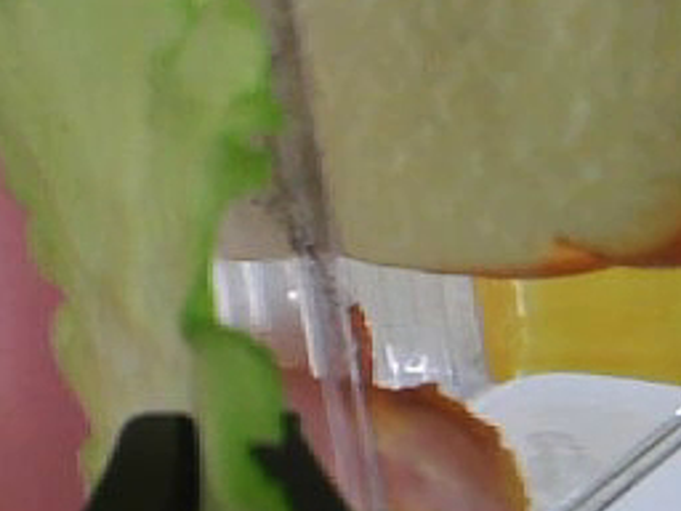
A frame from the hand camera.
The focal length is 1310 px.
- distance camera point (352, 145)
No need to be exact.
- 214mm.
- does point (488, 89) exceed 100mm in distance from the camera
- Yep.
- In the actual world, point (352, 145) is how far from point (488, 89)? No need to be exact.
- 32mm.
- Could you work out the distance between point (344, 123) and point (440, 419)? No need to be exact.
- 50mm.
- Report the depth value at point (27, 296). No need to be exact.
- 216mm.
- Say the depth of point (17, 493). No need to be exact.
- 216mm.
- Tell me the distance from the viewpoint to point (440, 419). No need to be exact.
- 214mm.
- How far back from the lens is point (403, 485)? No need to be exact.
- 229mm.
